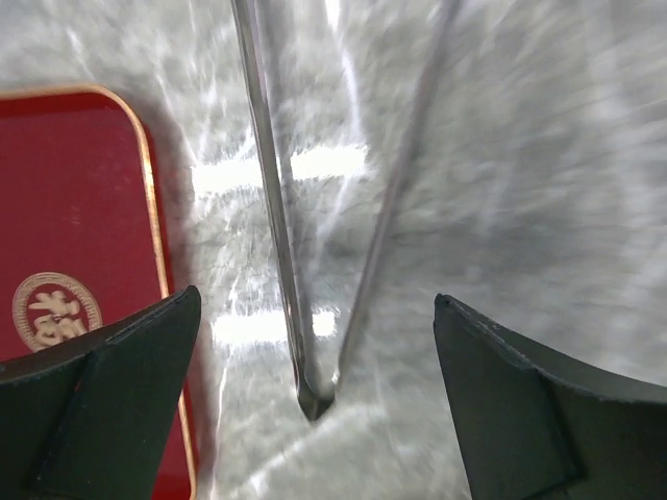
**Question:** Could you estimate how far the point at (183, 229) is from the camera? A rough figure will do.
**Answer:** The range from the camera to the point at (183, 229) is 0.22 metres.

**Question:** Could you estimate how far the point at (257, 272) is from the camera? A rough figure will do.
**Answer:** The range from the camera to the point at (257, 272) is 0.22 metres.

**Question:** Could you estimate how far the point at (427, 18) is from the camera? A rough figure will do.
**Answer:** The range from the camera to the point at (427, 18) is 0.18 metres.

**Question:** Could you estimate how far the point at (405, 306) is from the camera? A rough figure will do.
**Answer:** The range from the camera to the point at (405, 306) is 0.21 metres.

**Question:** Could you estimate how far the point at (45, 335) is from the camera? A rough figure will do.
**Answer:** The range from the camera to the point at (45, 335) is 0.24 metres.

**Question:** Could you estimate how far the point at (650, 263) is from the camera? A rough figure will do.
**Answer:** The range from the camera to the point at (650, 263) is 0.19 metres.

